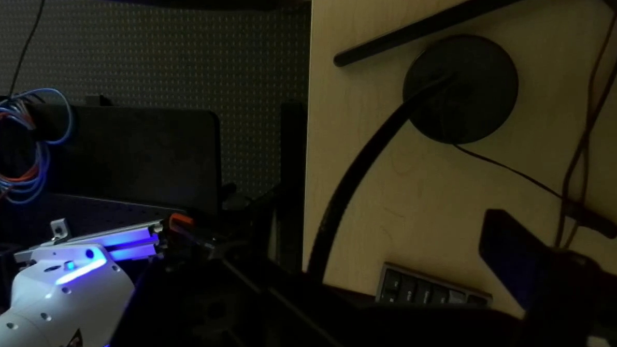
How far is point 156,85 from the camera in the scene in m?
1.435

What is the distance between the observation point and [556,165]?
0.427 metres

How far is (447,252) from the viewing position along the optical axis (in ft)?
1.582

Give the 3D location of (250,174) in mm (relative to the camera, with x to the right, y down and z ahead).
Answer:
(-212, 3, 1389)

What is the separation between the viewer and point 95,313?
54.6 cm

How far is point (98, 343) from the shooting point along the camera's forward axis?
21.72 inches

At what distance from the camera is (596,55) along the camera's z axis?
0.397m

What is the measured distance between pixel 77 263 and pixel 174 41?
101.6cm

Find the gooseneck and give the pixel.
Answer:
[342,200]

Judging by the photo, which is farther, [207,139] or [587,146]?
[207,139]

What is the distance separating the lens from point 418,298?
47.1 cm

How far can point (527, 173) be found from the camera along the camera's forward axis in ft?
1.436

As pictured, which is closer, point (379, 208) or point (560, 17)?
point (560, 17)

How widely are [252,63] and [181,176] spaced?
31.49 inches

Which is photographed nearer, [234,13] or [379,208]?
[379,208]

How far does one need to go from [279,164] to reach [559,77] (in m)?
1.013

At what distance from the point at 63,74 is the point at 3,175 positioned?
1.047 m

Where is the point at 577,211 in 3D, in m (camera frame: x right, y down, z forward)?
(0.303, 0.043, 0.426)
